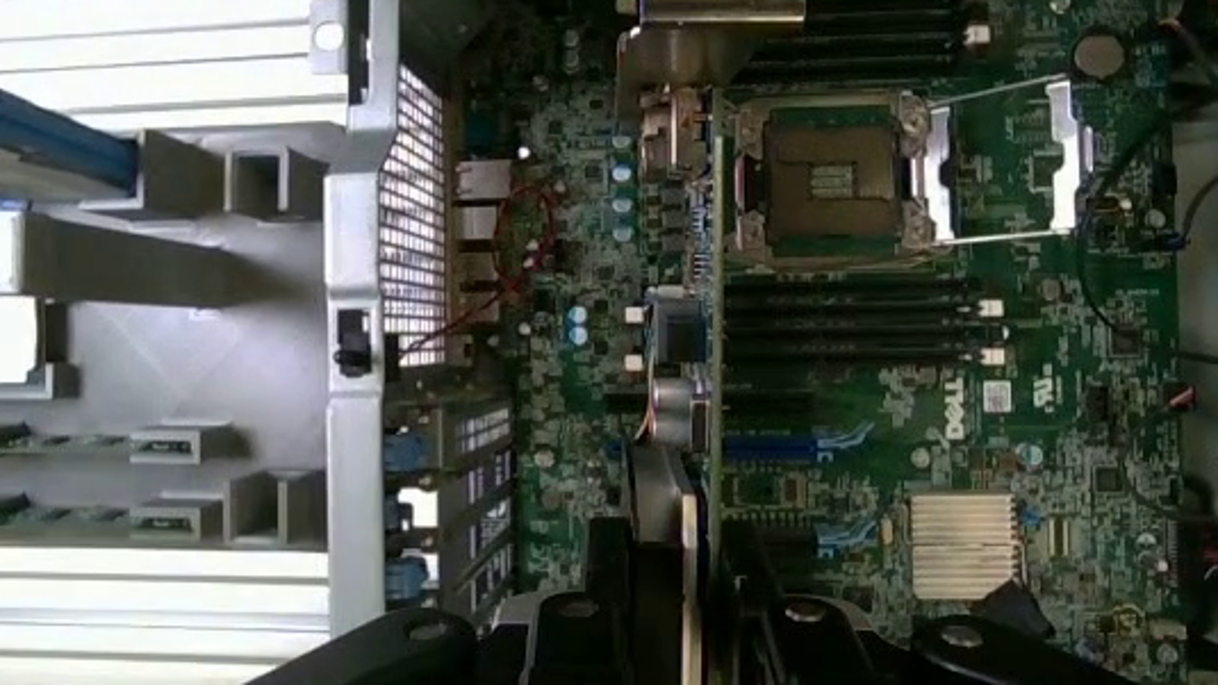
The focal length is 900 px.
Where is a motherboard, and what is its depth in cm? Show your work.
Location: (939, 442)
Endpoints: (499, 353), (1174, 324)
Size in the image = sqrt((1174 - 499)^2 + (353 - 324)^2) = 676 px
True size ≈ 28.9 cm
Distance from the camera = focal length * true size / size in the image = 900 * 28.9 / 676 = 38.5 cm
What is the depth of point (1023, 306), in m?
0.38
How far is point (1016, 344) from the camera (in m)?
0.38
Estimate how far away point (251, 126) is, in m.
0.44
